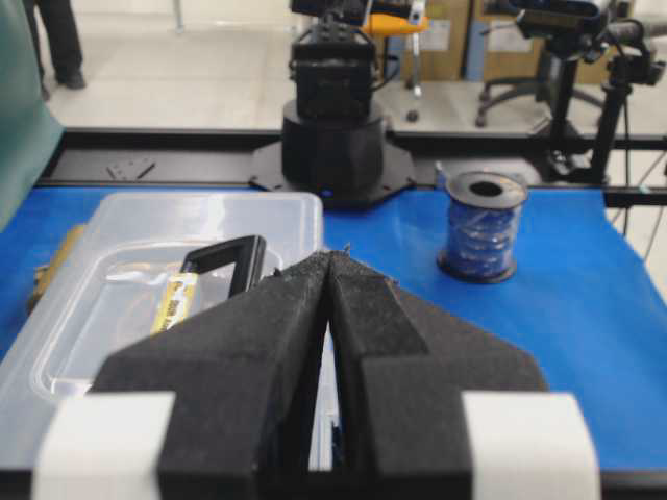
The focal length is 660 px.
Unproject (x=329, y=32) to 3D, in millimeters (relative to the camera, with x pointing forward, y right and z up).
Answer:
(629, 8, 202)

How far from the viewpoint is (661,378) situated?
89 millimetres

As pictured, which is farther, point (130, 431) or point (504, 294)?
point (504, 294)

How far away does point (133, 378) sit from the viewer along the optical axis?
61 mm

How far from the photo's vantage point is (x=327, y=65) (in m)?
0.635

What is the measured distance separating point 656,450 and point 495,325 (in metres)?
0.053

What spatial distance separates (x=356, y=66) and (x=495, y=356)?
0.602m

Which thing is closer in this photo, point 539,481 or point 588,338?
point 539,481

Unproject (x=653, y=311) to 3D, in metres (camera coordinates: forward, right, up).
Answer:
(0.557, 0.280, -0.056)

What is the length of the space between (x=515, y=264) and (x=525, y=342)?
1.700ft

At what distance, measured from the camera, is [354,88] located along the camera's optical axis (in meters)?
0.654

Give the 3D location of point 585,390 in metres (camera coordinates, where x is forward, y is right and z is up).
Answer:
(0.099, 0.039, -0.022)

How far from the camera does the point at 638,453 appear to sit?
0.285 ft

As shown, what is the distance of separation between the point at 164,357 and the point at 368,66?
0.608m

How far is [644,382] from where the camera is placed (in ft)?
0.291

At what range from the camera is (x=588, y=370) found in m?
0.098

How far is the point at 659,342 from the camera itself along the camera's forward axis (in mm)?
99

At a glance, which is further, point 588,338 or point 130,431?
point 588,338

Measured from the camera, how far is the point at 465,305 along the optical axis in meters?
0.564
